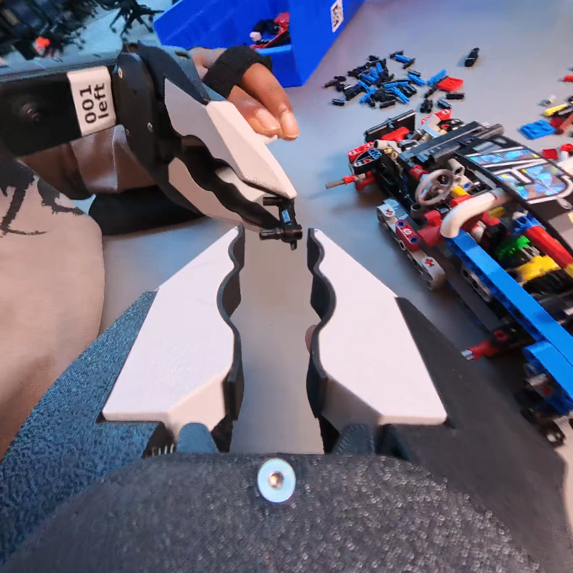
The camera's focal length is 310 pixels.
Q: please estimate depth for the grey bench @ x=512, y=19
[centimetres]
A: Approximately 33.5 centimetres.
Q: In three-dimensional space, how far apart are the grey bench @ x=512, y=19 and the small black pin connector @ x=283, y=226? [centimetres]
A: Approximately 42.0 centimetres.
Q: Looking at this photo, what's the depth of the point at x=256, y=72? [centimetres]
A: Approximately 17.4 centimetres.
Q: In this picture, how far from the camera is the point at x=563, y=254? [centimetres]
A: Approximately 14.5 centimetres.
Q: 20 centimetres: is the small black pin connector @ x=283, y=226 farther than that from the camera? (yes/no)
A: No.
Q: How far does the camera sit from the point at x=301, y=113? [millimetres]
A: Approximately 352 millimetres.
